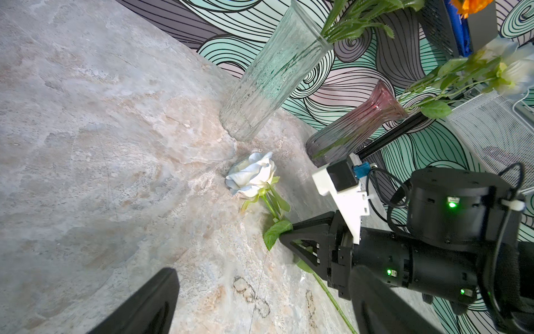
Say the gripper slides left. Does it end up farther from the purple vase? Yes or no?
yes
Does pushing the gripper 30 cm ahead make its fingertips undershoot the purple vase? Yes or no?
yes
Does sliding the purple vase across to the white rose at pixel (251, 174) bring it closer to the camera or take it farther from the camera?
closer
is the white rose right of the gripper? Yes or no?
no
